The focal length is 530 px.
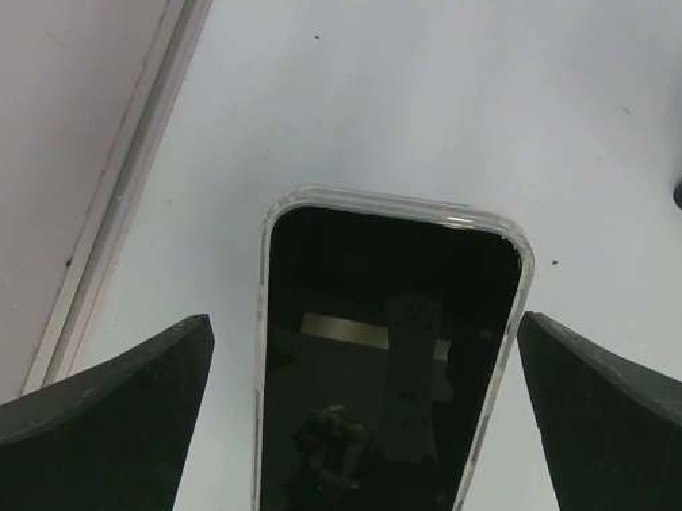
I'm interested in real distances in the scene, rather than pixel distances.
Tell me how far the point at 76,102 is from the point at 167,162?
5.8 cm

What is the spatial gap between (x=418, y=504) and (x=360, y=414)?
0.045 metres

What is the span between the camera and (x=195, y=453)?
0.292m

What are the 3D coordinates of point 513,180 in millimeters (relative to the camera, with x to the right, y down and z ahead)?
(99, -43, 297)

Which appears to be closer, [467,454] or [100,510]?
[100,510]

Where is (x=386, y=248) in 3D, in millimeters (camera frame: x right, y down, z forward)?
(13, -2, 146)

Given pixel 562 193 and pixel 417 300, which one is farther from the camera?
pixel 562 193

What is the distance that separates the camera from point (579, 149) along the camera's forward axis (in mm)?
296

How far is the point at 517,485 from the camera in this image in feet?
0.914

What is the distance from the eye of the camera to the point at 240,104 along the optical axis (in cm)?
31.2

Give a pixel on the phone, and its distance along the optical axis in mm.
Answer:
(391, 381), 168 mm

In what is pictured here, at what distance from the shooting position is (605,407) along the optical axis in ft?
0.293

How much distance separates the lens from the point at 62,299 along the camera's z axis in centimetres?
32.3

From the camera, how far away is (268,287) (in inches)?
6.14

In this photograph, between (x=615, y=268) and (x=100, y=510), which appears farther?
(x=615, y=268)

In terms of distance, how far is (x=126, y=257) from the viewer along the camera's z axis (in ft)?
1.005

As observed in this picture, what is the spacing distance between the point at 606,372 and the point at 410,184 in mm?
216

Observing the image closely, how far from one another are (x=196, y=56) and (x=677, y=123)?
0.937ft
